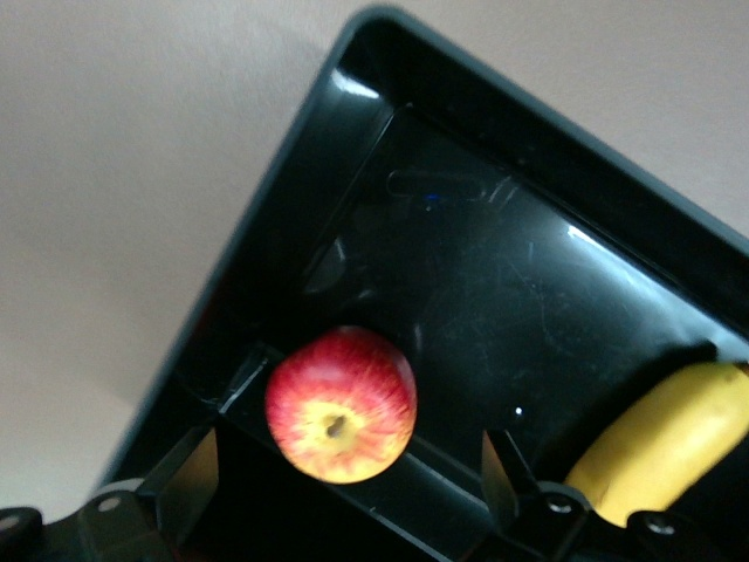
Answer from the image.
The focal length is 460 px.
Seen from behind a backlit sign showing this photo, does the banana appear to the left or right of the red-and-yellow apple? Left.
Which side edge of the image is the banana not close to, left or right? Left.
